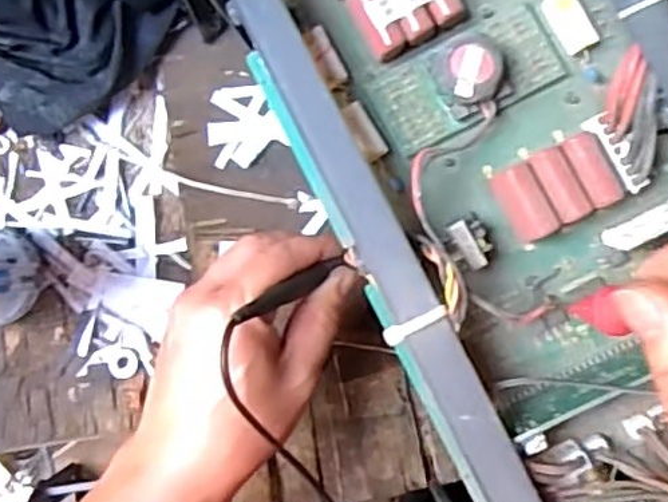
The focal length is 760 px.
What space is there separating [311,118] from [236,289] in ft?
0.360

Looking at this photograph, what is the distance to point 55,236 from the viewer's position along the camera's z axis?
475 mm

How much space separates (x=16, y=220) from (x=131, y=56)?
0.422ft

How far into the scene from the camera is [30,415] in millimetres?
477

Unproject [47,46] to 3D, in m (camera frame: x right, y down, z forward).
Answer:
(-0.172, -0.123, 0.439)

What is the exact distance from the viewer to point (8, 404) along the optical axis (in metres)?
0.475

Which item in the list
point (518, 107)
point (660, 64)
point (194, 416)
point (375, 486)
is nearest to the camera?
point (660, 64)

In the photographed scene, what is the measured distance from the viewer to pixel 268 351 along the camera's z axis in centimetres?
33.1

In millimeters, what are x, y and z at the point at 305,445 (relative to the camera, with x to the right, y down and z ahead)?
(-17, 113, 458)

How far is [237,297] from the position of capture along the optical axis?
32.5 cm

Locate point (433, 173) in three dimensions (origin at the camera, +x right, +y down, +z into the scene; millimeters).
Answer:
(35, -28, 274)

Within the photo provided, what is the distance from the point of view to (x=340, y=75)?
27.0 cm

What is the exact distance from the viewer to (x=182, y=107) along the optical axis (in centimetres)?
46.9

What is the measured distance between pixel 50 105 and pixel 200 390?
0.213 metres

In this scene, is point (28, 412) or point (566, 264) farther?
point (28, 412)

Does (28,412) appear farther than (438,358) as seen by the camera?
Yes

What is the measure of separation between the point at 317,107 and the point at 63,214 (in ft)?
0.946

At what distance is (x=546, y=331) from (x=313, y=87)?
4.84 inches

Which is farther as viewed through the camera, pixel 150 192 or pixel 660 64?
pixel 150 192

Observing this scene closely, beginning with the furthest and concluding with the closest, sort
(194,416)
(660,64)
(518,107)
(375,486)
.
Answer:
(375,486)
(194,416)
(518,107)
(660,64)

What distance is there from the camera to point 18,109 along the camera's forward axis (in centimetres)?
44.1

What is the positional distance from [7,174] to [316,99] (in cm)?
30.6

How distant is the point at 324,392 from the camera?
46.0 centimetres
